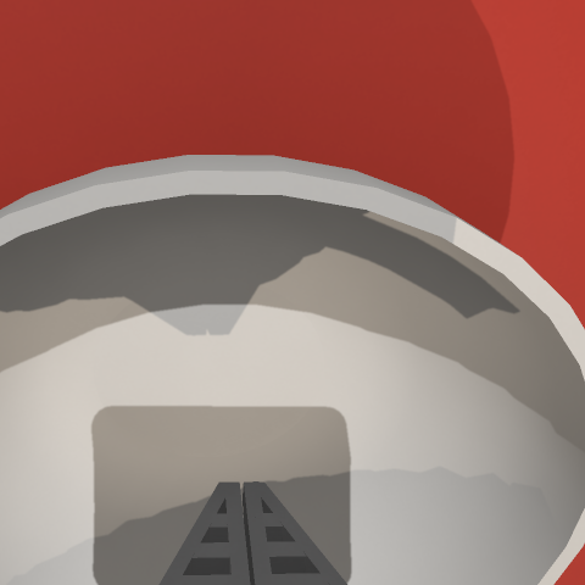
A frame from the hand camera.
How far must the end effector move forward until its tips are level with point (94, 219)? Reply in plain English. The forward distance from the fingertips along the gripper's pointing direction to point (94, 219) is 1.6 centimeters.
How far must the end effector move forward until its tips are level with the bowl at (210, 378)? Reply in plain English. The forward distance from the fingertips along the gripper's pointing direction to the bowl at (210, 378) is 2.8 centimeters.
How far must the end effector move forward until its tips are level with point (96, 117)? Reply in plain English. The forward distance from the fingertips along the gripper's pointing direction to point (96, 117) is 3.2 centimeters.
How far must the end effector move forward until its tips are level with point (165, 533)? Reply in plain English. The forward distance from the fingertips along the gripper's pointing direction to point (165, 533) is 1.9 centimeters.
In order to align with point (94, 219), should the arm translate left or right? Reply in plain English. The lateral correction needed for point (94, 219) is to the left.
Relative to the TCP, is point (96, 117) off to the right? No
